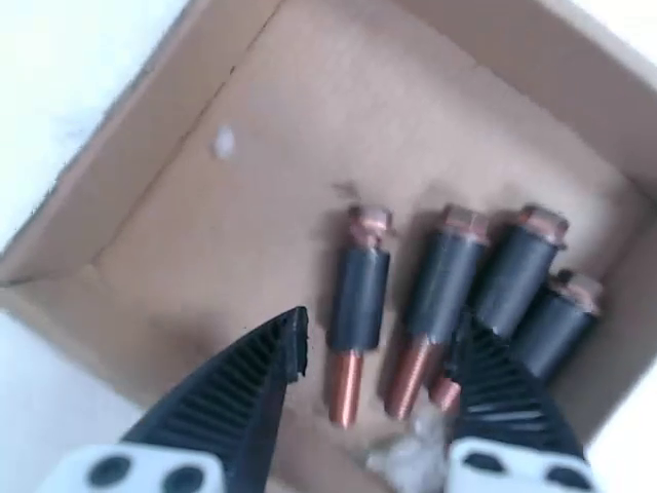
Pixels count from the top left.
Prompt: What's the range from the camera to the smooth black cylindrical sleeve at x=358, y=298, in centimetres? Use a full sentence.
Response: Looking through the camera, the smooth black cylindrical sleeve at x=358, y=298 is about 16.3 cm away.

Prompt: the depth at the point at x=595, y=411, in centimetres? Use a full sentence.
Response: The point at x=595, y=411 sits 14.6 cm from the camera.

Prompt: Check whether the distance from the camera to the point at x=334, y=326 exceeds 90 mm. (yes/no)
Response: yes

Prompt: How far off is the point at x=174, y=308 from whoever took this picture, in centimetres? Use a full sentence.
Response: The z-distance from the camera to the point at x=174, y=308 is 17.9 cm.

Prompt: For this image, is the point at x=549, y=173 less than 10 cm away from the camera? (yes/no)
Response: no

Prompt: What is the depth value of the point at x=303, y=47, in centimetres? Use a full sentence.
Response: Looking through the camera, the point at x=303, y=47 is about 17.5 cm away.

